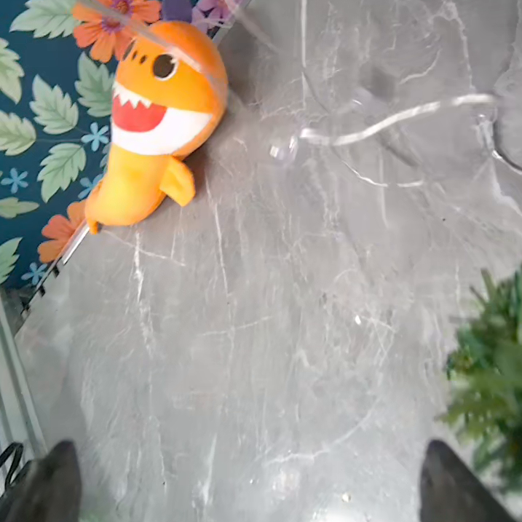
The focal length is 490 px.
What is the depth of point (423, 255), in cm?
33.5
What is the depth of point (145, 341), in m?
0.453
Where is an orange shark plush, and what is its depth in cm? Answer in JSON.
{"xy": [171, 86], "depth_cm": 41.4}
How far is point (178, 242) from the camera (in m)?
0.469
